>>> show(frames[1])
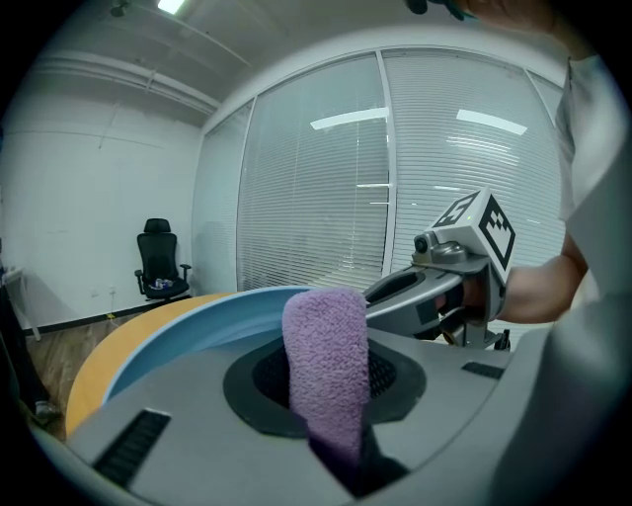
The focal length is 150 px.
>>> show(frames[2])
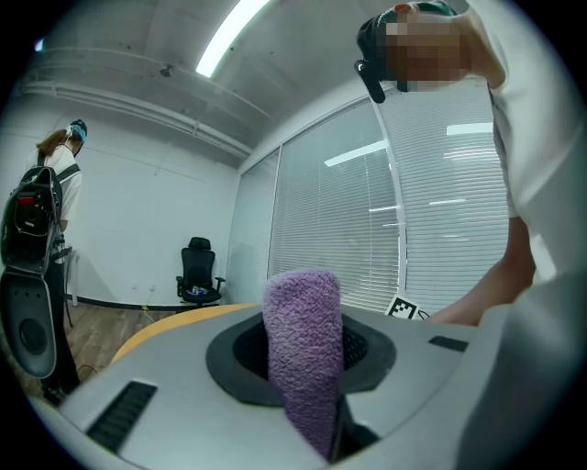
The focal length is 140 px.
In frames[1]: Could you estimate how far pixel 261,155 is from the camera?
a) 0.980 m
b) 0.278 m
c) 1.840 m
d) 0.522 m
a
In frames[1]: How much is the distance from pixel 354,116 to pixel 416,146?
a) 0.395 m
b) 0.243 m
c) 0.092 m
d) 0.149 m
a
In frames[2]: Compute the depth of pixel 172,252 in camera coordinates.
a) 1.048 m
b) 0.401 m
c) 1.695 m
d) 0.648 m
c
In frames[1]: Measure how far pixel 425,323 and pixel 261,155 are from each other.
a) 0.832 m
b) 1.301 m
b
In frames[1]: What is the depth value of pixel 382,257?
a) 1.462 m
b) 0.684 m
b
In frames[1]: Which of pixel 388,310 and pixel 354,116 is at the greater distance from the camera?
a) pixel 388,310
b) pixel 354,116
b
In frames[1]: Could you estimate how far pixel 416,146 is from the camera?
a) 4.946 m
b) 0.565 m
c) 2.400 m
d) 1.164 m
b
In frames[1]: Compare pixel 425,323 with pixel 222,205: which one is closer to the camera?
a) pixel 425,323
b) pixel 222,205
a
